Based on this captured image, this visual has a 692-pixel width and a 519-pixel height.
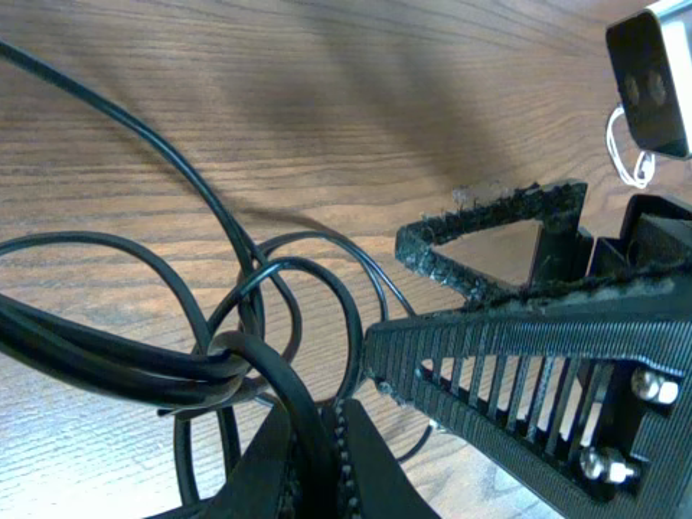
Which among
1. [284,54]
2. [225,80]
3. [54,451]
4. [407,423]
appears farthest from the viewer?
[407,423]

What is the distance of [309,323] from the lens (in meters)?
0.328

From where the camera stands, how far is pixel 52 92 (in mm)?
250

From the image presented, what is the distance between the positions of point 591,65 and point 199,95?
1.726 feet

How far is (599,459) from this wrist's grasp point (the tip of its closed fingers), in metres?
0.066

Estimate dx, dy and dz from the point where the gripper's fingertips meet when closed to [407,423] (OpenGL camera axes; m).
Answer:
(0.054, -0.094, -0.274)

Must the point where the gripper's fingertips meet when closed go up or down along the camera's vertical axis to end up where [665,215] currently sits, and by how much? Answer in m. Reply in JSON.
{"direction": "up", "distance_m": 0.049}

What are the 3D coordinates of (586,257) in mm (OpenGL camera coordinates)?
(98, 1, -198)

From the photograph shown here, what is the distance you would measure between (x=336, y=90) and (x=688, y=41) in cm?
27.5

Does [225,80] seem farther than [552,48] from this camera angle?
No

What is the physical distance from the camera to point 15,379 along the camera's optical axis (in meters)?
0.226

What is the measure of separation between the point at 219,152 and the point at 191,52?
0.221 feet

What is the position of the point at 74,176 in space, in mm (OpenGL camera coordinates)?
(-152, 46, -252)

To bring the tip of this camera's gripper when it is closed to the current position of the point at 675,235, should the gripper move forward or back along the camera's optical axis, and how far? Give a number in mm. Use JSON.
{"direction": "forward", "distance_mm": 35}

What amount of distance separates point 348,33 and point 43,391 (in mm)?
332

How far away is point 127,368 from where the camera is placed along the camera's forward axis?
0.276 ft

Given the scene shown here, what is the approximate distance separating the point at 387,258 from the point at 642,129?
243 mm

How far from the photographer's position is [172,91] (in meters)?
0.289

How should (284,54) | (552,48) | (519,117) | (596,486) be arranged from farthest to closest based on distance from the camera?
1. (552,48)
2. (519,117)
3. (284,54)
4. (596,486)

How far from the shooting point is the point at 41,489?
22.7 centimetres

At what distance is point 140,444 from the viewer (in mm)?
257

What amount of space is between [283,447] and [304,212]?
10.75 inches

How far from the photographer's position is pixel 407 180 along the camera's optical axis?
39.8cm

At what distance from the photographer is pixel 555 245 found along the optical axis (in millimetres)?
198

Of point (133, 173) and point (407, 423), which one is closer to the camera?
point (133, 173)

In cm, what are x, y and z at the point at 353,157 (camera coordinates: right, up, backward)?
(0.5, 8.0, -36.8)
